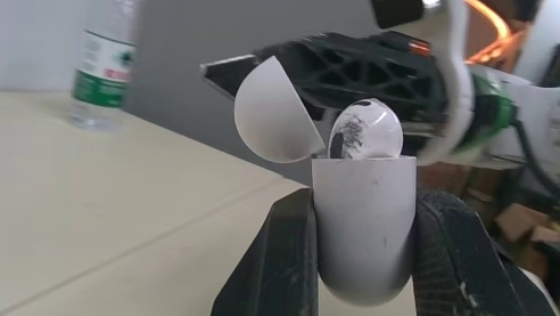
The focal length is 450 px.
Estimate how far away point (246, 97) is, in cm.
10.4
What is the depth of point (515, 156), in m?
0.271
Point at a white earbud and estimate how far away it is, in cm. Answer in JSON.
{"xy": [365, 128], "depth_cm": 8.5}
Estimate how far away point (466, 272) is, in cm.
6.5
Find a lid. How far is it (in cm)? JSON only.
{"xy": [271, 112], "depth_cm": 10.4}
